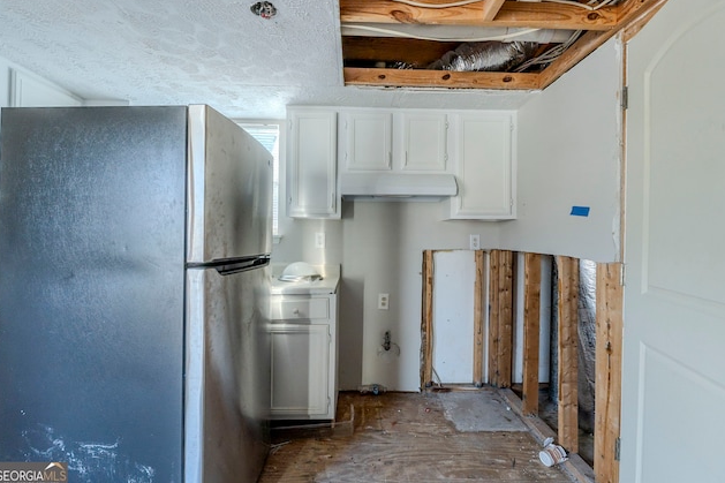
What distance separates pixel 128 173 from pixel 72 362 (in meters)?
0.65

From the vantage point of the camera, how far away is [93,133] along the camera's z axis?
1005 millimetres

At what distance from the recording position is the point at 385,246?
2412 millimetres

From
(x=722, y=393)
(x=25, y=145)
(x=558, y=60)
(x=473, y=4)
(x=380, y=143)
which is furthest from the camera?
(x=380, y=143)

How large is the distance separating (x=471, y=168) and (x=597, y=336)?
1.22 meters

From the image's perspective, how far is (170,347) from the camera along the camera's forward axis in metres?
1.03

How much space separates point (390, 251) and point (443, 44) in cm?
141

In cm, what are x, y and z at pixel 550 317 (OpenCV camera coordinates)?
(144, 58, 236)

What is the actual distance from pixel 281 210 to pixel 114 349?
4.83ft

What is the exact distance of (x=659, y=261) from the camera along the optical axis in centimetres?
105

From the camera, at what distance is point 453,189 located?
79.4 inches

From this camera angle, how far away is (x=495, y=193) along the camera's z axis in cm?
211

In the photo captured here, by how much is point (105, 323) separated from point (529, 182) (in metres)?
2.20

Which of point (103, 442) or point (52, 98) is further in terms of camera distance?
point (52, 98)

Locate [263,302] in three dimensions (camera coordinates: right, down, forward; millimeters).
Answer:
(-510, 314, 1585)

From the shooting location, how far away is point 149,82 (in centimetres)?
183

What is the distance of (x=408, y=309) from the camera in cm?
243

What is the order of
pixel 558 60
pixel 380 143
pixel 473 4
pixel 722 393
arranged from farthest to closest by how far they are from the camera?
pixel 380 143 → pixel 558 60 → pixel 473 4 → pixel 722 393

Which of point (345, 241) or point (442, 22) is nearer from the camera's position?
point (442, 22)

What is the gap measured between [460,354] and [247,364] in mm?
1727

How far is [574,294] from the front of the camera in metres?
1.68

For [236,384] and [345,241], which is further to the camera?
[345,241]

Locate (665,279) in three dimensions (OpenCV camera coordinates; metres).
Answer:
(1.01, 0.13, 1.02)
